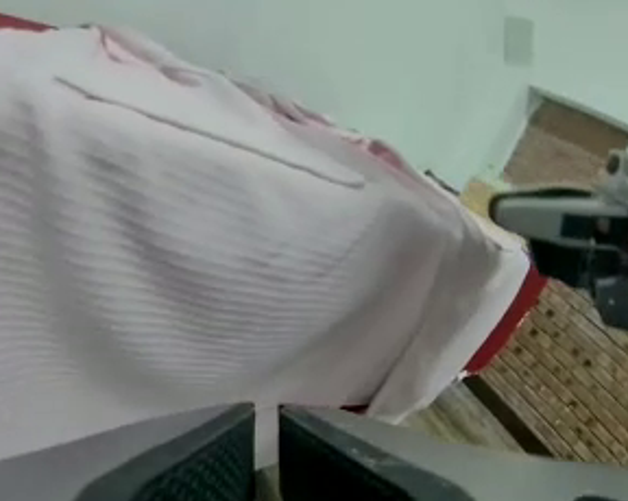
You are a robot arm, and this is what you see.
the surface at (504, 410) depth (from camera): 143 cm.
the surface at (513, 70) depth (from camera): 139 cm.
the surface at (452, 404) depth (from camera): 139 cm.
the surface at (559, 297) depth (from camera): 136 cm.
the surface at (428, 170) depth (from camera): 154 cm.
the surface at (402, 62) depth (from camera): 111 cm.
